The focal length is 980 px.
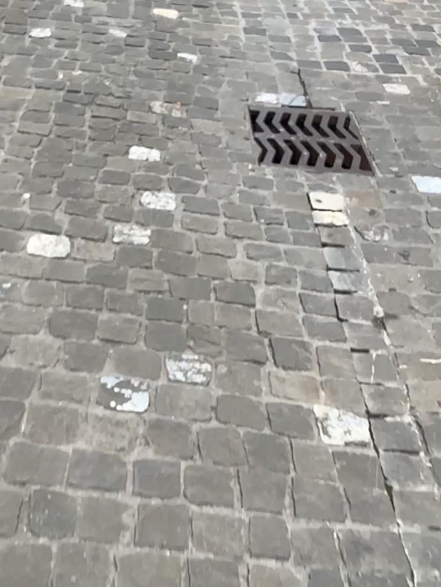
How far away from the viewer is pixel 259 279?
96.2 inches

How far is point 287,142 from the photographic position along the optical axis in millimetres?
3183

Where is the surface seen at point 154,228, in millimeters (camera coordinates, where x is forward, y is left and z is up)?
(2563, 173, 169)

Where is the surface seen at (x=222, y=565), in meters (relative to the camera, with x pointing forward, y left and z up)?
(1.67, 0.00, -0.44)

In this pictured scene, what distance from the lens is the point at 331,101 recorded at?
354 cm

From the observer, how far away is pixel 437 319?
2.40 metres

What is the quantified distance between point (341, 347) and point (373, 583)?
664mm

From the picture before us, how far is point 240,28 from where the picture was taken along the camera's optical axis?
4.10 meters

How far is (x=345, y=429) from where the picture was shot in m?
2.02

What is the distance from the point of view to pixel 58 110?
3.15 metres

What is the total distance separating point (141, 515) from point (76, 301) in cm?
65

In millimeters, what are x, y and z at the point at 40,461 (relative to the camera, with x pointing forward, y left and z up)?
(1790, 324, -300)

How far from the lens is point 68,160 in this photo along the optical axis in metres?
2.83

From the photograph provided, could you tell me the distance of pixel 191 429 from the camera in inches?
76.1
